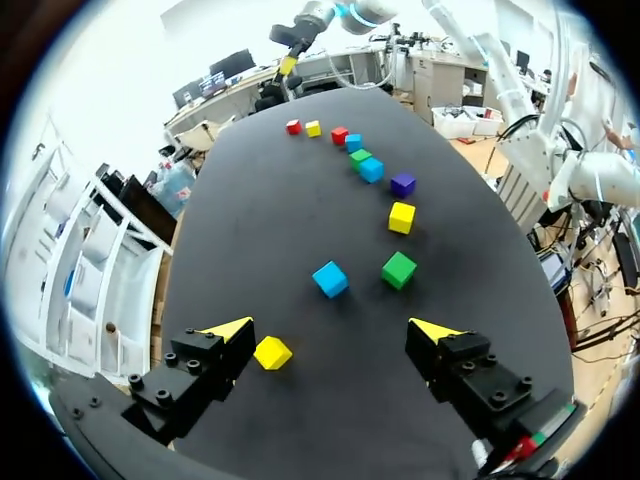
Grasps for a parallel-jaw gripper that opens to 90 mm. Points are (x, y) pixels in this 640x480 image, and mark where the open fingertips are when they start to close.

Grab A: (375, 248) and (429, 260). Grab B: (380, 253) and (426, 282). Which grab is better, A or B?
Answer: B

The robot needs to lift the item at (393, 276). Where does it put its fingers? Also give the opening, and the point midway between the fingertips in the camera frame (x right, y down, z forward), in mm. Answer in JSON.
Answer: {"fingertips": [[380, 253], [421, 292]], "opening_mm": 79, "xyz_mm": [92, 36, 265]}

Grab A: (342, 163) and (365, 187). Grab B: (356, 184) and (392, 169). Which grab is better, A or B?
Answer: B

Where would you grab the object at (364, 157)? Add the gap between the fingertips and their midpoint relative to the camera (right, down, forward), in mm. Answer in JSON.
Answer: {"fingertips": [[346, 174], [386, 164]], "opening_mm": 83, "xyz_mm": [70, -145, 381]}

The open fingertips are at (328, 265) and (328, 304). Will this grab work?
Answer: Yes

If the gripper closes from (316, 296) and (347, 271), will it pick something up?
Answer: Yes

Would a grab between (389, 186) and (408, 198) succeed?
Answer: Yes

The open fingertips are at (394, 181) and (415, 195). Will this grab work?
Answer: Yes

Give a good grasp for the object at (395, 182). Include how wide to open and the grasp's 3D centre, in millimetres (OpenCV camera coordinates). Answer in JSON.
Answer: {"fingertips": [[385, 179], [419, 200]], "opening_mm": 76, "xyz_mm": [124, -94, 337]}

